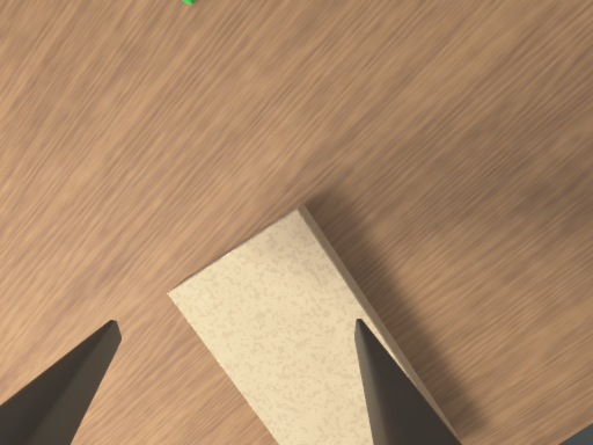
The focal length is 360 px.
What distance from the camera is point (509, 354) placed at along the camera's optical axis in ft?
0.734

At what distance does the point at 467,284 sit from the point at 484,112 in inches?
3.97

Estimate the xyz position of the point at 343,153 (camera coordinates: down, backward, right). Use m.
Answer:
(-0.041, -0.210, 0.028)

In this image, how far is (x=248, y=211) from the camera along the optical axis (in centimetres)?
22.4

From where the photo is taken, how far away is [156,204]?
0.753 feet

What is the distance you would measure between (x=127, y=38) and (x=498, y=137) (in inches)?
8.73

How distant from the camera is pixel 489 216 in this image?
20.8 cm

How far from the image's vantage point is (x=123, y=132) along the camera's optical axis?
0.729 feet

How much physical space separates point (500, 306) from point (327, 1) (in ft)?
0.673

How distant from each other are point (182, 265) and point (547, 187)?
226 millimetres

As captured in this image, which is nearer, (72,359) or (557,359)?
(72,359)

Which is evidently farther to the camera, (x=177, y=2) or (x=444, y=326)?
(x=444, y=326)

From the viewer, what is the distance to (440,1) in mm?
188

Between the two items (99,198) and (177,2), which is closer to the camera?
(177,2)

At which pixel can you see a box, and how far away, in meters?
(290, 332), 0.208 meters

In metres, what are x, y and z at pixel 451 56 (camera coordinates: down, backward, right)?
(-0.090, -0.193, 0.084)

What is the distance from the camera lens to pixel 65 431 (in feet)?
0.360

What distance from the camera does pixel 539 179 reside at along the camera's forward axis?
20.1 centimetres
